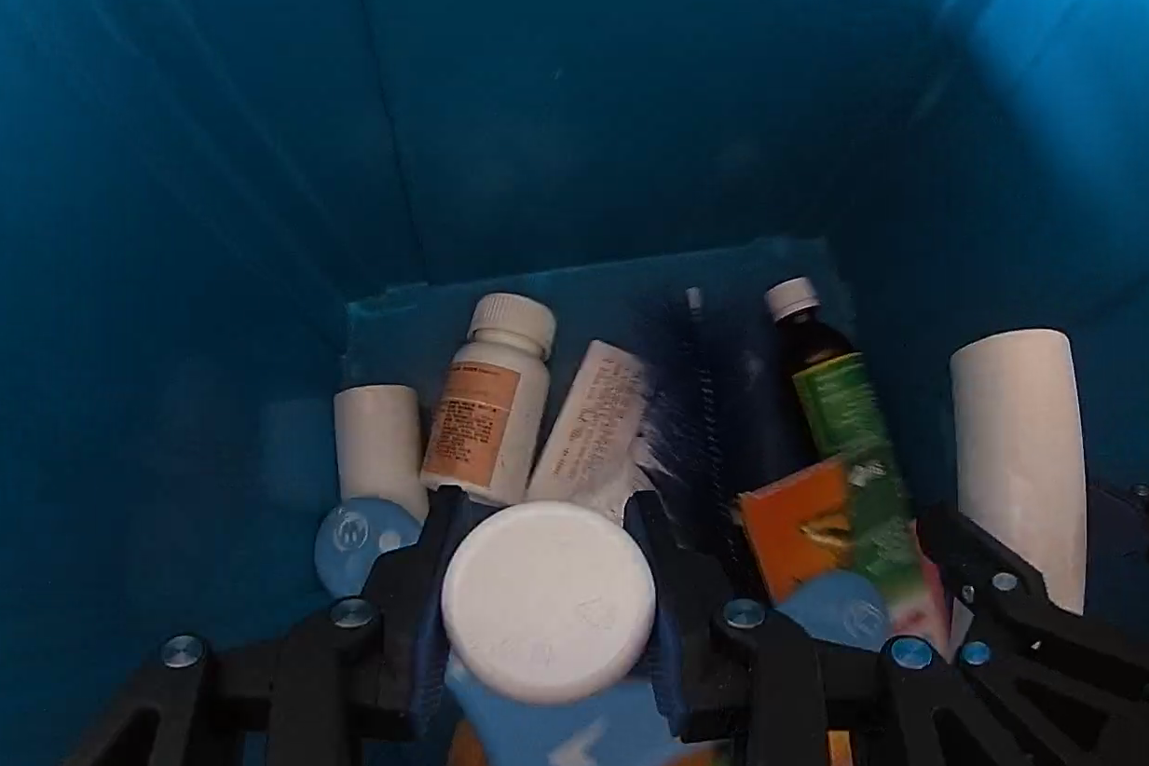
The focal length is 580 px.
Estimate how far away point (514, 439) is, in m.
0.263
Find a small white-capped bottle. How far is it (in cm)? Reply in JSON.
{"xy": [484, 433], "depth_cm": 25.8}
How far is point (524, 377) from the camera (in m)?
0.270
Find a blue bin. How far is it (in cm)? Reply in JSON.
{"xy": [194, 139], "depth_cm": 16.9}
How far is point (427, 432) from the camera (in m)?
0.292
